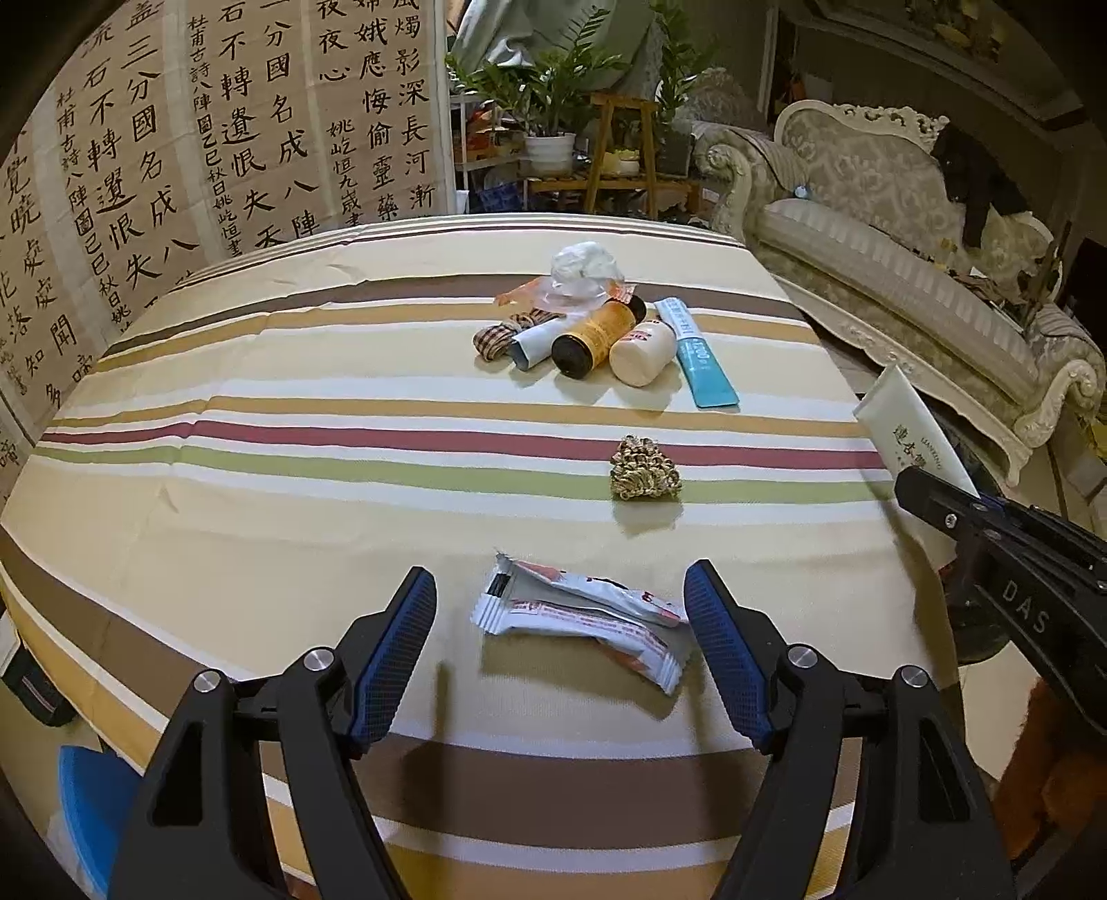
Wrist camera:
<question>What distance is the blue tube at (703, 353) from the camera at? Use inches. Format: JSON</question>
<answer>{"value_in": 8.3}</answer>
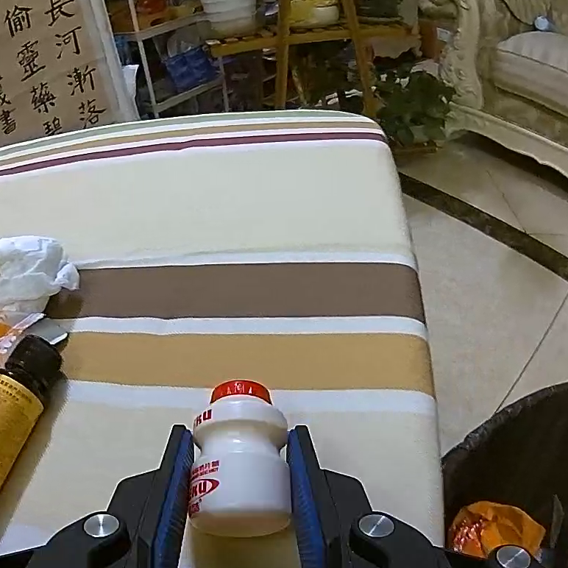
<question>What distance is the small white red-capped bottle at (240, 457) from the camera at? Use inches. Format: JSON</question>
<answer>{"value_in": 4.1}</answer>
